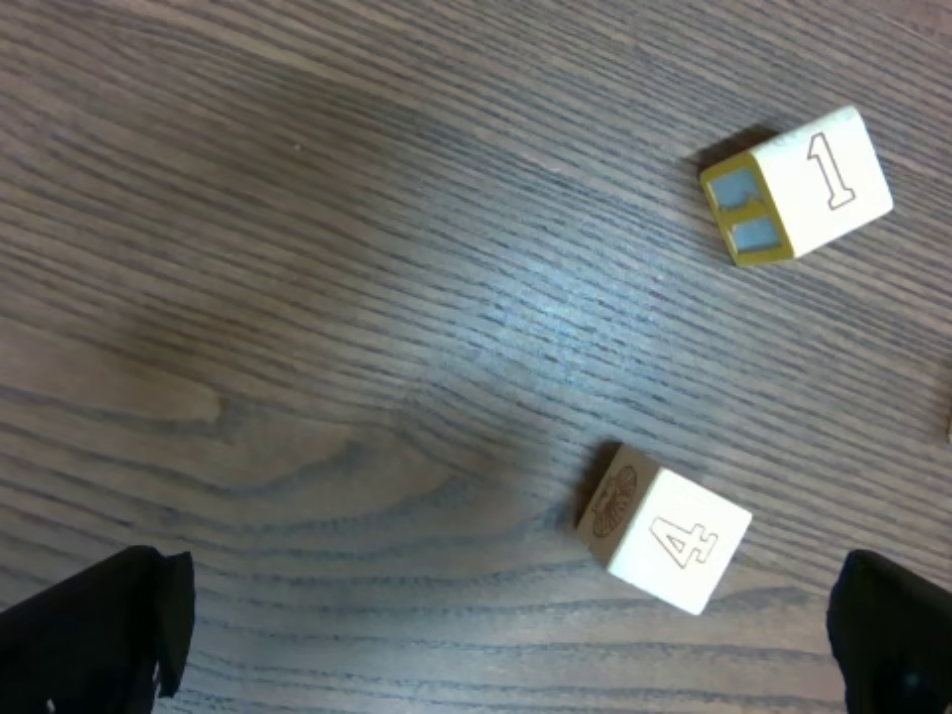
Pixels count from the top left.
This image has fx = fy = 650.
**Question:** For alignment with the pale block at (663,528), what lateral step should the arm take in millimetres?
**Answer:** right: 45

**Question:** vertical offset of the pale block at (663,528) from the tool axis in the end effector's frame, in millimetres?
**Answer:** down: 38

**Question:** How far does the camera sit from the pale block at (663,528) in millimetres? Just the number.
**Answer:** 162

